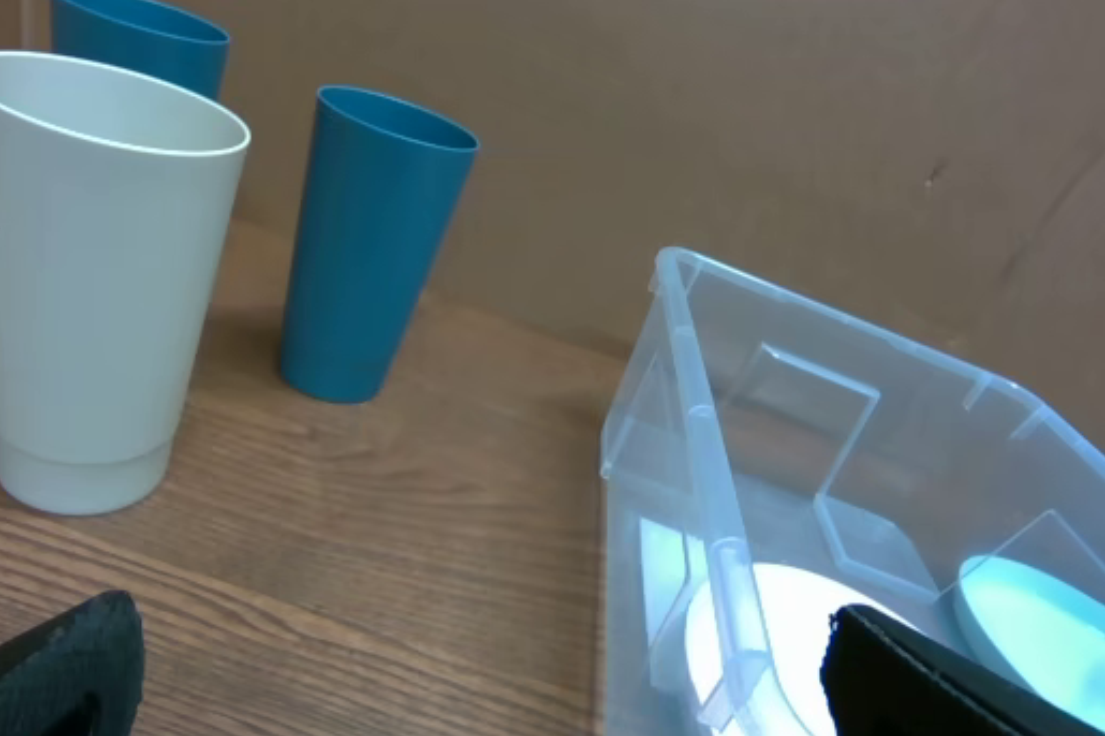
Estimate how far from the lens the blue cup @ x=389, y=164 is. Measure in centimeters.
34.0 centimeters
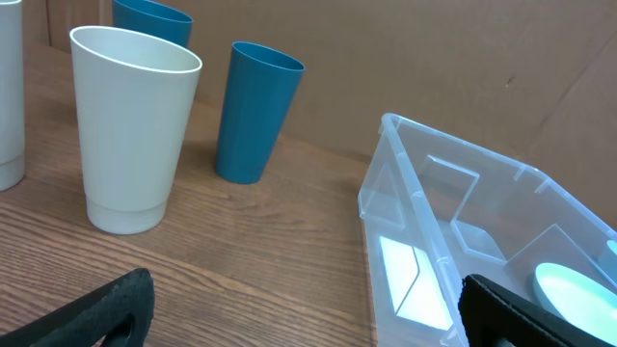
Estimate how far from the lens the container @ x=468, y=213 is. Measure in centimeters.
51.4 centimeters
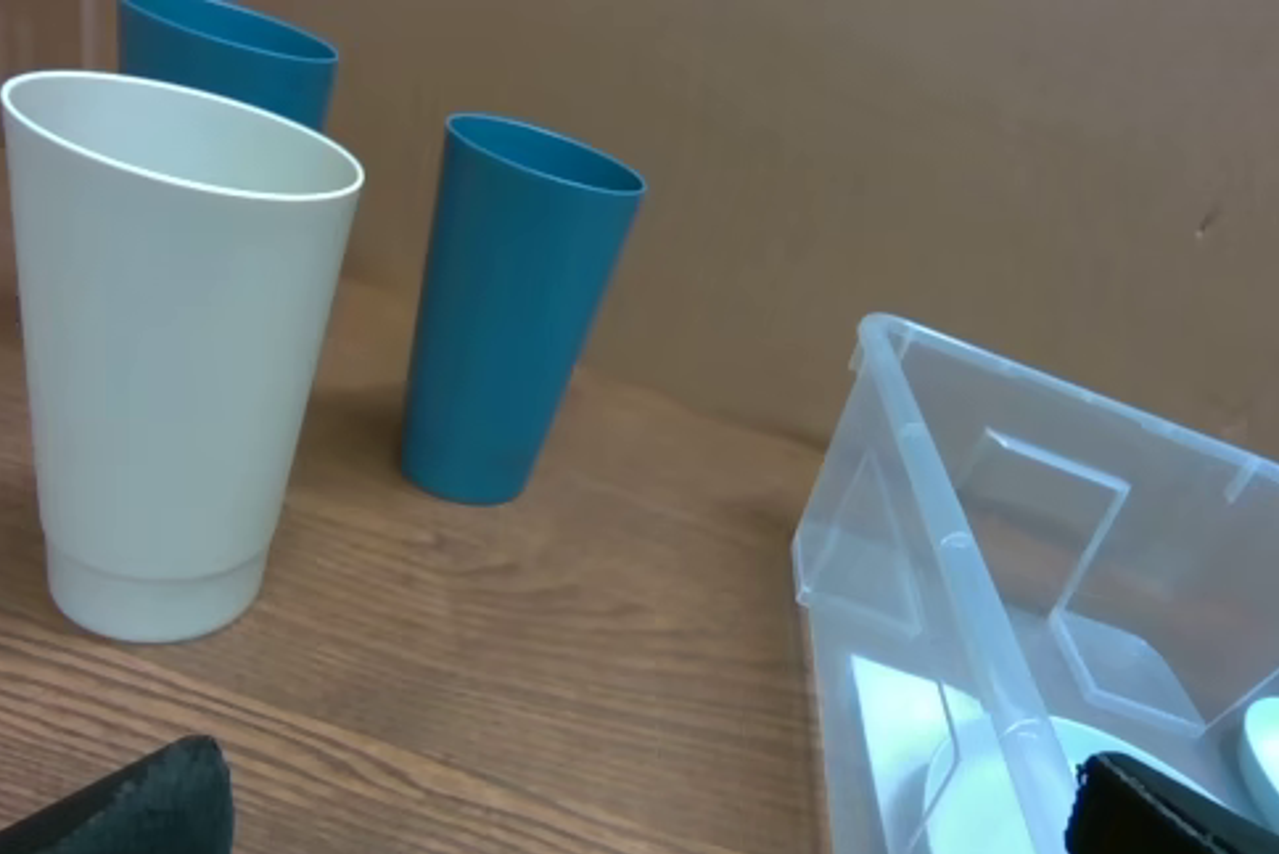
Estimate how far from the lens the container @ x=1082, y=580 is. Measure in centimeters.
51.2 centimeters
